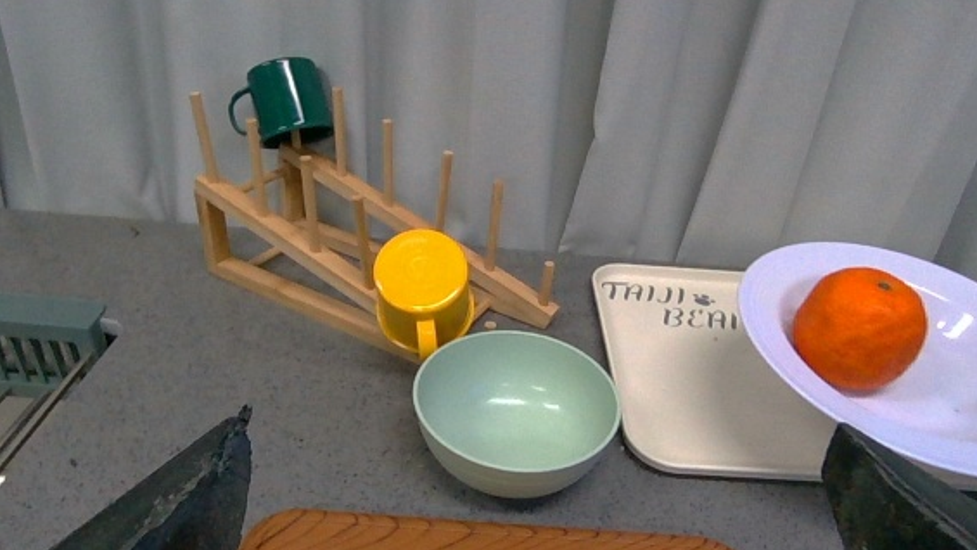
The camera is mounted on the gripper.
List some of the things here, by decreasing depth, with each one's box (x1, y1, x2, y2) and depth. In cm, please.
wooden rack: [190, 88, 559, 361]; 70.9 cm
dark green mug: [228, 57, 332, 149]; 63.9 cm
light green bowl: [413, 330, 621, 498]; 50.9 cm
yellow mug: [374, 228, 474, 360]; 48.5 cm
orange fruit: [792, 266, 929, 393]; 46.6 cm

